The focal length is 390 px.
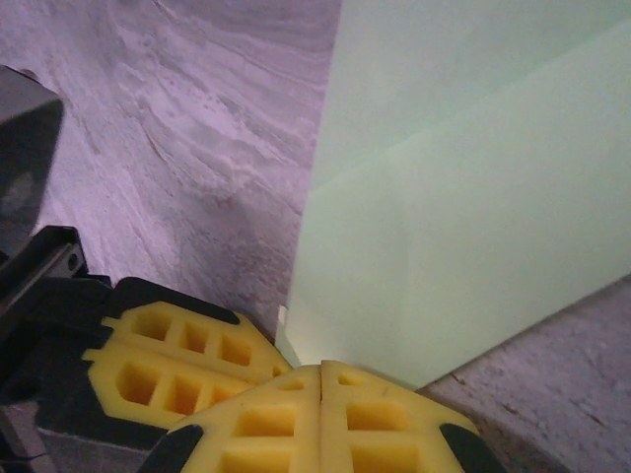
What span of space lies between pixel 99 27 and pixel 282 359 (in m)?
0.197

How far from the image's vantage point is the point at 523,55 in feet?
0.208

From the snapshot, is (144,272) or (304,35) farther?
(144,272)

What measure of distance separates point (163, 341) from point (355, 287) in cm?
5.6

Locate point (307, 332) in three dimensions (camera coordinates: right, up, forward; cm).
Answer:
(-0.3, -2.9, 11.7)

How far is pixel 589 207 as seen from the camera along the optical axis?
0.060m

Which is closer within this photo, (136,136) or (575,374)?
(575,374)

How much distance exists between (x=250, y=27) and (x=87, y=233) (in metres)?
0.242

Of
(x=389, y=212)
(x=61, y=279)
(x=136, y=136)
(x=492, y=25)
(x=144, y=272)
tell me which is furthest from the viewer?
(x=144, y=272)

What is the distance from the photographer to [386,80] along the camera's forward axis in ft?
0.271

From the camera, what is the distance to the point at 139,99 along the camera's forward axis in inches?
7.00

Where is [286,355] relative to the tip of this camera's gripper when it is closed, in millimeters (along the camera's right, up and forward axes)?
(-11, -4, 34)

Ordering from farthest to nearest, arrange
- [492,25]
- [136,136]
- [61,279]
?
[136,136]
[61,279]
[492,25]

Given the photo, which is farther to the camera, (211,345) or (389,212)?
(211,345)

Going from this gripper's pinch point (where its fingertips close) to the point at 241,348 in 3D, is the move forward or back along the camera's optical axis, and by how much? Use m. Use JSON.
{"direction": "forward", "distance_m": 0.028}

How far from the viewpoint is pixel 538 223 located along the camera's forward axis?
0.066 metres

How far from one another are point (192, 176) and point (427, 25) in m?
0.107

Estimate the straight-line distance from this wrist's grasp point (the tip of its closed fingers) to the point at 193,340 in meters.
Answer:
0.046

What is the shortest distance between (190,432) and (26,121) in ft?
0.208

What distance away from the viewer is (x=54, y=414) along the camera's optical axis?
0.082 metres

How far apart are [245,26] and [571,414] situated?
0.406 ft

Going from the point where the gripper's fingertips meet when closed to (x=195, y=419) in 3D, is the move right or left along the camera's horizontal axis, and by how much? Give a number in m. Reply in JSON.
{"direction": "left", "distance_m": 0.022}

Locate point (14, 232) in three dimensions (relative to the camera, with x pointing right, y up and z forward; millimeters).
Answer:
(-79, 1, 100)

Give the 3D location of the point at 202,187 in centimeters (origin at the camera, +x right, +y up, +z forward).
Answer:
(-4.4, 1.9, 14.9)

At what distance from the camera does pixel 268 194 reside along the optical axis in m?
0.120

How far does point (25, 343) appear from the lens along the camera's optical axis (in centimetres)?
9.6

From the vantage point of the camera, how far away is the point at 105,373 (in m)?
0.092
